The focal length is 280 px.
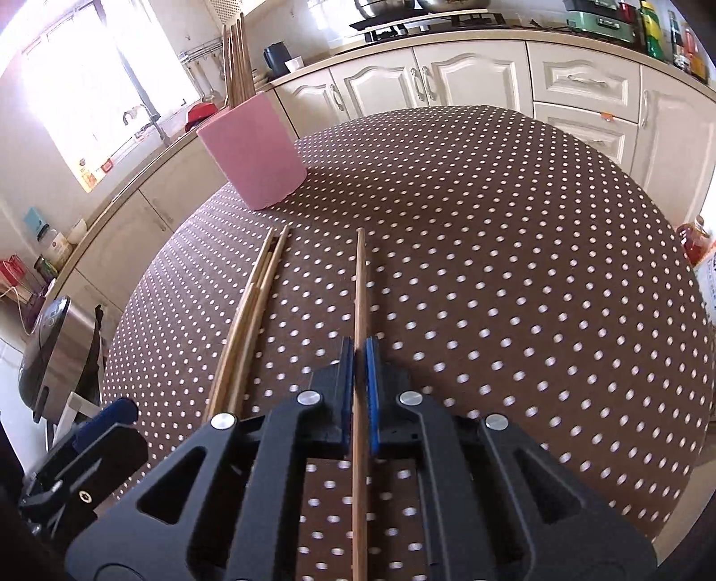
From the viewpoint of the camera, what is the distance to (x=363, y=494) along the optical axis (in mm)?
86

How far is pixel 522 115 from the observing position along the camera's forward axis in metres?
0.243

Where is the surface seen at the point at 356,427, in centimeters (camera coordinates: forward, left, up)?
(10.4, 0.1, -6.5)

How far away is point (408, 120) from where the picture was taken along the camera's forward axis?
30.7 cm

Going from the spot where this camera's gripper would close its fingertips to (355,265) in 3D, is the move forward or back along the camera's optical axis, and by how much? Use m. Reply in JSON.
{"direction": "forward", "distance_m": 0.048}

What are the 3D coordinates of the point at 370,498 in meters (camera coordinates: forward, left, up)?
(0.086, -0.004, -0.094)

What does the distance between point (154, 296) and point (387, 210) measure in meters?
0.280

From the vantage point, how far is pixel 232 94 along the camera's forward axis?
236mm

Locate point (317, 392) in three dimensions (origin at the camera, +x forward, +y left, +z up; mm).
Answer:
(82, 14, -38)

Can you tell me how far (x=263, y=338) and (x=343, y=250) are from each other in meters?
0.080

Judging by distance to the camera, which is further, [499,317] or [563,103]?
[563,103]

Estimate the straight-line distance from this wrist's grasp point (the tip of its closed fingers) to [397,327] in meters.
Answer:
0.022

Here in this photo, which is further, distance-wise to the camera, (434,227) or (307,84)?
(307,84)

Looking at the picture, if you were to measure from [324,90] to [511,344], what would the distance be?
1364 mm

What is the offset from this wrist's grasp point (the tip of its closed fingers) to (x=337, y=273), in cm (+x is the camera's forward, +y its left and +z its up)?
(4.8, 1.6, 3.7)

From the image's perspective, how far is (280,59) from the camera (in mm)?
1318

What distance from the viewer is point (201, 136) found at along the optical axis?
0.691 ft

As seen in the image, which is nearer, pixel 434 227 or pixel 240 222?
pixel 434 227

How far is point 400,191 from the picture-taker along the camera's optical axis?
21.2 centimetres

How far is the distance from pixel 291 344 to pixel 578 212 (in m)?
0.207

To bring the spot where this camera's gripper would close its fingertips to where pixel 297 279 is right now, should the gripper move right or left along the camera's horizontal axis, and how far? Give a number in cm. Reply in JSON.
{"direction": "left", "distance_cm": 4.4}

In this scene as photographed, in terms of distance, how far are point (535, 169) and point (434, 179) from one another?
8.8cm

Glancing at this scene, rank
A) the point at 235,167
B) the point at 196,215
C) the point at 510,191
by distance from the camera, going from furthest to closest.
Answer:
the point at 196,215
the point at 235,167
the point at 510,191

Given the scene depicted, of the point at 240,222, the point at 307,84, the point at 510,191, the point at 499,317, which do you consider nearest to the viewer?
the point at 499,317

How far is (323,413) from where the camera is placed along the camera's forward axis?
0.076 meters

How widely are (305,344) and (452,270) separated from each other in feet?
0.307

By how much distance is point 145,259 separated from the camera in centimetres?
93.1
